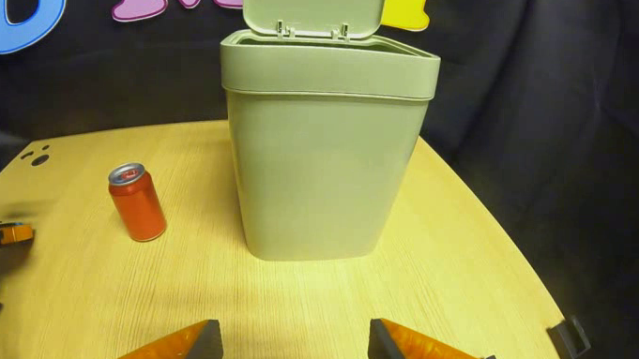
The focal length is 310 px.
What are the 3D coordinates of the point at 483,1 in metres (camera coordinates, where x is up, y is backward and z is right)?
(0.481, -0.507, 0.396)

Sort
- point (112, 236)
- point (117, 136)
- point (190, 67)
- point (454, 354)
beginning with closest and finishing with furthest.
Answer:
point (454, 354), point (112, 236), point (190, 67), point (117, 136)

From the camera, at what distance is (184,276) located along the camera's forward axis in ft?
1.09

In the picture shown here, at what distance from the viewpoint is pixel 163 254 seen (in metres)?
0.36

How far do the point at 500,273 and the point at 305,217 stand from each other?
29.8 centimetres

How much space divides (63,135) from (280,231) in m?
0.75

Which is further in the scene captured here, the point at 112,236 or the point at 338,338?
the point at 112,236

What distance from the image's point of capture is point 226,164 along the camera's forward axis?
1.807ft

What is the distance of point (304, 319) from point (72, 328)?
0.959ft

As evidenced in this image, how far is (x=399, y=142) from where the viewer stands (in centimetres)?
28.2

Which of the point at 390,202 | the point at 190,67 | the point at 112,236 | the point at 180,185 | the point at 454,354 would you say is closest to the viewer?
the point at 454,354

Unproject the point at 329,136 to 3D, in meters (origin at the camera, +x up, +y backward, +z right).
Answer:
(0.043, -0.266, 0.009)

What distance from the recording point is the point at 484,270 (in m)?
0.36

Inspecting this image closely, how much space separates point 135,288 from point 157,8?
549mm

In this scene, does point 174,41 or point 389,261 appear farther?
point 174,41

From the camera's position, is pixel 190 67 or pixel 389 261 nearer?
pixel 389 261

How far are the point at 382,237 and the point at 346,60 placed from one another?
282 mm

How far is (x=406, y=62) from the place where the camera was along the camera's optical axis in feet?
0.76

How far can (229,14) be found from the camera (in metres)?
0.48

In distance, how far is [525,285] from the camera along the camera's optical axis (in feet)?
1.11

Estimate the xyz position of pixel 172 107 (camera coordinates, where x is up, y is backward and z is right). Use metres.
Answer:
(0.200, -0.636, -0.341)

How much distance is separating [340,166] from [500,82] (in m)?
0.66

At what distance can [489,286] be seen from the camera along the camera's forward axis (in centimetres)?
33.9
